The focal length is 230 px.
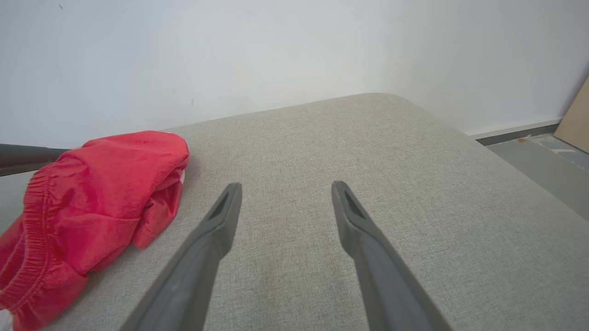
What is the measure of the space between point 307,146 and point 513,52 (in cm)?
76.4

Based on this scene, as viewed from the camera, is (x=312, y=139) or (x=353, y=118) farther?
(x=353, y=118)

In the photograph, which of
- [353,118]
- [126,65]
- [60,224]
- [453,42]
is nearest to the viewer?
[60,224]

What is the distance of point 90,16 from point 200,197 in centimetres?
52.2

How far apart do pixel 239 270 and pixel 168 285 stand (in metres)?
0.137

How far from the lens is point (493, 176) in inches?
9.58

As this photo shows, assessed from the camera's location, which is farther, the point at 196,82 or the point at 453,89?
the point at 453,89

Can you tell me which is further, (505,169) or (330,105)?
(330,105)

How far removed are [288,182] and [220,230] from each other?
178mm

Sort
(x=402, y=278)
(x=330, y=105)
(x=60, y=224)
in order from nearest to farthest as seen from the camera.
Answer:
(x=402, y=278) → (x=60, y=224) → (x=330, y=105)

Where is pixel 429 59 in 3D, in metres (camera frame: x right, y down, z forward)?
(0.363, -0.334, 0.595)

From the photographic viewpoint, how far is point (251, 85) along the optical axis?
1.881 ft

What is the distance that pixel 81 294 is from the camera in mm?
184

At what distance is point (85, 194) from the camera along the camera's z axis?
0.192 metres

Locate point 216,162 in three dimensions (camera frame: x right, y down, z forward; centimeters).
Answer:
(-10.7, -2.7, 30.4)

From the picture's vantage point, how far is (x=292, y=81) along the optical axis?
22.91 inches

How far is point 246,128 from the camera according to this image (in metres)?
0.385

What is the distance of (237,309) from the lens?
16.7 centimetres

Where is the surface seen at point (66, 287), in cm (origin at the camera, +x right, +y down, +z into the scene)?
(-18.6, 8.5, 17.2)

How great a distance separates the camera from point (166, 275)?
2.50 inches

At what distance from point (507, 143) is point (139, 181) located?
1058mm

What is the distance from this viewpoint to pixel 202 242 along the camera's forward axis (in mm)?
76

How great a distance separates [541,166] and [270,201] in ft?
2.961
